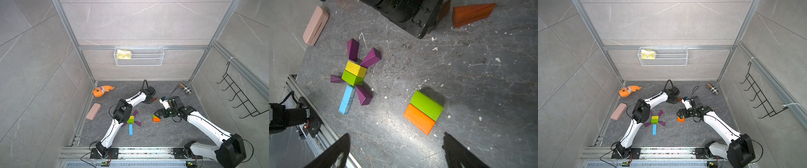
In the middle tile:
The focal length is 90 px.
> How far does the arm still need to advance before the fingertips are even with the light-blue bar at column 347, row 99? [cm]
Roughly 18.2 cm
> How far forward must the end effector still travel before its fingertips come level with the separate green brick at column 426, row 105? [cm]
Roughly 8.7 cm
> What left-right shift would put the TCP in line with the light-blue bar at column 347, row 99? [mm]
163 mm to the left
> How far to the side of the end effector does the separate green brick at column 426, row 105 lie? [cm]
5.4 cm to the right
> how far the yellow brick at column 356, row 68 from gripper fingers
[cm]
Roughly 23.7 cm
